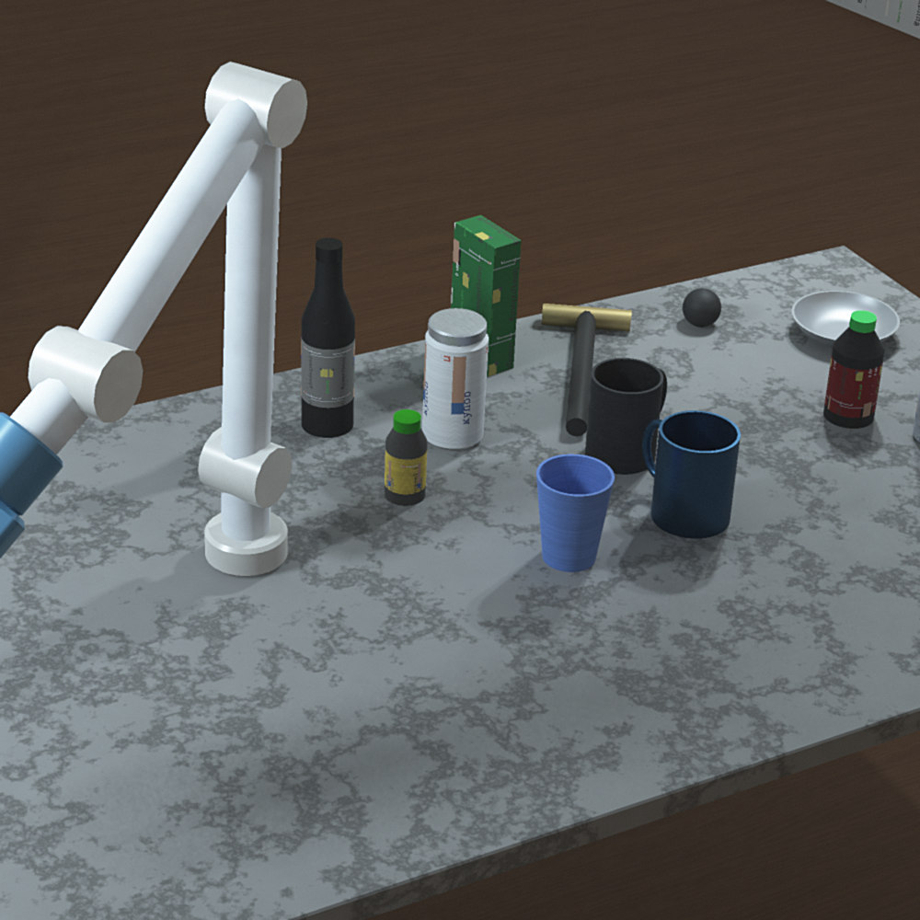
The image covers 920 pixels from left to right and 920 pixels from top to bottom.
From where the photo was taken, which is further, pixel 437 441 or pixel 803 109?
pixel 803 109

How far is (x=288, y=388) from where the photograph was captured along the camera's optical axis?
267.5 centimetres

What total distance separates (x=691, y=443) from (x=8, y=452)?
86.1cm

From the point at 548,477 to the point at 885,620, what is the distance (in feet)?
1.233

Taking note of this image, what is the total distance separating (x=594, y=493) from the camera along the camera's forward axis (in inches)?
91.27

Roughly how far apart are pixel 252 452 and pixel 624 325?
2.247 feet

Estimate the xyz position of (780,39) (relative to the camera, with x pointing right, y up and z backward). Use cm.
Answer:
(77.4, 101.6, -548.6)

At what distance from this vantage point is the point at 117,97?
16.522 ft

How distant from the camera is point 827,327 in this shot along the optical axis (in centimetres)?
284.8

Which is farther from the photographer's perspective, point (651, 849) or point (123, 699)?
point (651, 849)

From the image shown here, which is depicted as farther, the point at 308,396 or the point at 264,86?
the point at 308,396

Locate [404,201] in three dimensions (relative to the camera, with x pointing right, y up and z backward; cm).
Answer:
(-11.4, 52.7, -464.1)

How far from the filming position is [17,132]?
15.924 ft

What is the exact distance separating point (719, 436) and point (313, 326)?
1.521 ft

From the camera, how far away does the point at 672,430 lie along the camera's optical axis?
2454mm

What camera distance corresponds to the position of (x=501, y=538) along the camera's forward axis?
242.6 cm

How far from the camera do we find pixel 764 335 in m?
2.832
